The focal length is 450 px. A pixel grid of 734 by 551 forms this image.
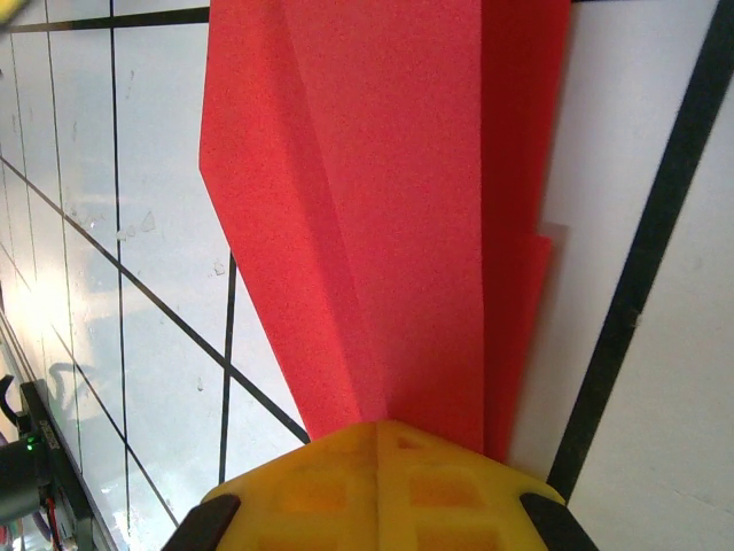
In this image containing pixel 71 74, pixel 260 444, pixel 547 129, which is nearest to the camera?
pixel 547 129

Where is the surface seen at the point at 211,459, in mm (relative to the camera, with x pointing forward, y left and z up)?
(163, 56, -65)

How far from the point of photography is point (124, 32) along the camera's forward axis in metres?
0.166

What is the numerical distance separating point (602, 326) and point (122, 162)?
0.191 metres

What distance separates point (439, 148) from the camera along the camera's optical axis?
68mm

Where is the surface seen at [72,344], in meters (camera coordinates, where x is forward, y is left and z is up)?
(0.301, 0.197, -0.043)

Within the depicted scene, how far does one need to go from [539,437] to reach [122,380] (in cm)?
22.1

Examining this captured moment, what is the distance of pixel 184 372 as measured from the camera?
17.0 cm

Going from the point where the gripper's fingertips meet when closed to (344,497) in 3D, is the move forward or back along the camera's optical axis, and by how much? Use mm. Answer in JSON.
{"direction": "back", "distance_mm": 27}

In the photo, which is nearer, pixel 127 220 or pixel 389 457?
pixel 389 457

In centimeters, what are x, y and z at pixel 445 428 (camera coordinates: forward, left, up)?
(7.7, -1.4, -2.5)

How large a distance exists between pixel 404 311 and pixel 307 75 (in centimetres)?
4.8

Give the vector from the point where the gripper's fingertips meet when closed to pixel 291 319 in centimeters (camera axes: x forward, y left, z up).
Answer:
(1.4, 2.0, 2.5)

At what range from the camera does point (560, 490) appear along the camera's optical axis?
70 millimetres

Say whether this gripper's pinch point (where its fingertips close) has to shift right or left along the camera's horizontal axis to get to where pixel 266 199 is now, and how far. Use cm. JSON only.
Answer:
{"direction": "left", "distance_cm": 2.6}

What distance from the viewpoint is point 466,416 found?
7.4 centimetres

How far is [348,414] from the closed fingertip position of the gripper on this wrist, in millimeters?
9

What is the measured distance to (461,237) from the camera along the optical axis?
0.069 metres

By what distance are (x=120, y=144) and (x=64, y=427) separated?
11.29 inches

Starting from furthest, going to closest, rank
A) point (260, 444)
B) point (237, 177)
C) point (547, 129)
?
point (260, 444), point (237, 177), point (547, 129)

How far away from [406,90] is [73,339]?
307 mm

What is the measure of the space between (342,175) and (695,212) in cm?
5.4

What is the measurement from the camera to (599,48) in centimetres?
5.8

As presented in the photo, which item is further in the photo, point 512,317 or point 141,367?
point 141,367

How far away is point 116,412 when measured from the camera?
0.245 meters

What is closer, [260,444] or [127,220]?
[260,444]

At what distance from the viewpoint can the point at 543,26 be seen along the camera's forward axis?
60 mm
